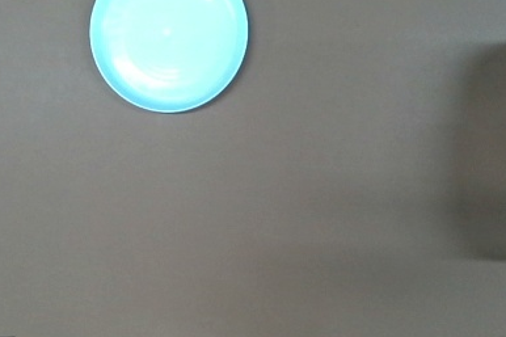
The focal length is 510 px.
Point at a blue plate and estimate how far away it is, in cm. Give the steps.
Position in the image: (167, 19)
Edge pixels: (91, 31), (247, 31)
Apparent size = 247 - 91 = 156 px
Actual size: about 18.3 cm
Distance = focal length * actual size / apparent size = 510 * 18.3 / 156 = 59.8 cm
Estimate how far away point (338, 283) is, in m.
0.624
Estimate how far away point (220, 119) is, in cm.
61.3
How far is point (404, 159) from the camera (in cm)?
60.3
